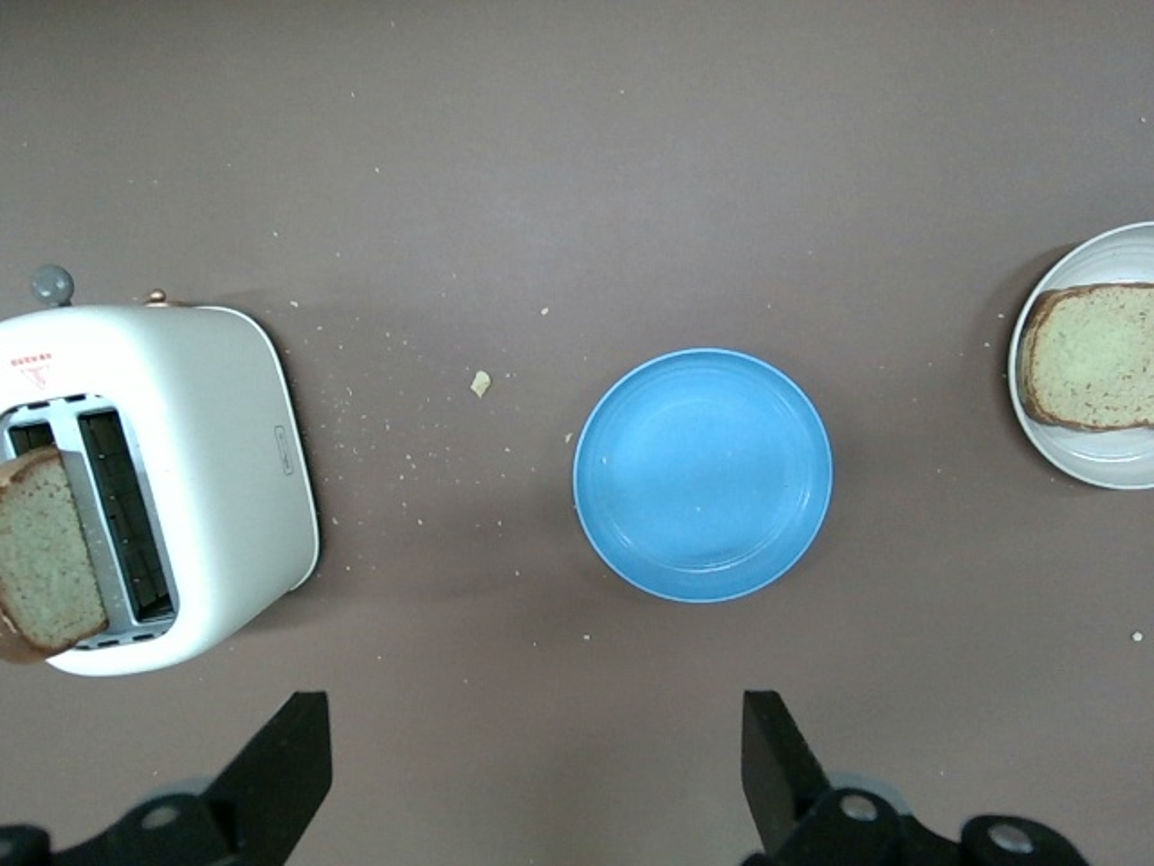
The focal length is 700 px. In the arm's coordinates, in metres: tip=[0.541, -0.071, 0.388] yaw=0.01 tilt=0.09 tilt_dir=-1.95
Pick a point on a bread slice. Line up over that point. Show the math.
Bread slice: pixel (49, 594)
Going straight down, the gripper lands at: (586, 435)
Error right in the image ~ -0.289 m
Error up in the image ~ -0.053 m
Image right, in the arm's axes = (cos(yaw), sin(yaw)) = (cos(0.01), sin(0.01)) = (1.000, 0.010)
Image up, in the arm's axes = (-sin(yaw), cos(yaw)) = (-0.010, 1.000)
Move = error right * image right + error up * image up = -0.289 * (1.000, 0.010) + (-0.053) * (-0.010, 1.000) = (-0.288, -0.056) m
Goal = tip + move = (0.541, -0.071) + (-0.288, -0.056) = (0.253, -0.127) m
Distance to move = sqrt((-0.288)**2 + (-0.056)**2) = 0.293 m
Lined up already (within 0.02 m)? 0.293 >= 0.02, so no
